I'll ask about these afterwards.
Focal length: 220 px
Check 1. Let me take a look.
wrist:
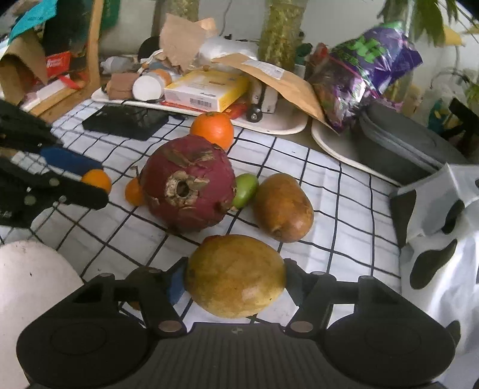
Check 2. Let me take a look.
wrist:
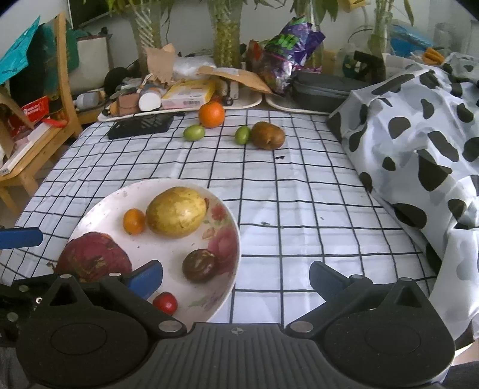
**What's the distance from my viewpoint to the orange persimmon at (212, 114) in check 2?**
15.3in

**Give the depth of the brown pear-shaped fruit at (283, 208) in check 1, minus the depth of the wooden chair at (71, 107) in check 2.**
-20.1in

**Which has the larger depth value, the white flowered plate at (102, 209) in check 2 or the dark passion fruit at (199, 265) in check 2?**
the white flowered plate

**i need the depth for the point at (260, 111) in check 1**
12.2in

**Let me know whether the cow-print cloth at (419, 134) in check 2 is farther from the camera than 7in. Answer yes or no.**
yes

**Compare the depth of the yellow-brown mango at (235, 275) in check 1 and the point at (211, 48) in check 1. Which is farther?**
the point at (211, 48) in check 1

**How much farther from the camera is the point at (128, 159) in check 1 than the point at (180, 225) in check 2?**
1.5in

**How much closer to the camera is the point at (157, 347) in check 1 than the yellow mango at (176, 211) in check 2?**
6.5in

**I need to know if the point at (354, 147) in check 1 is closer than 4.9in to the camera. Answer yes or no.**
no

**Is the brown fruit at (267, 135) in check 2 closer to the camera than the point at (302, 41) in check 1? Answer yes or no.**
yes

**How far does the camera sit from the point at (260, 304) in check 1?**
4.4in

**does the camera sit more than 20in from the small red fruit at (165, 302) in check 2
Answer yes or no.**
no

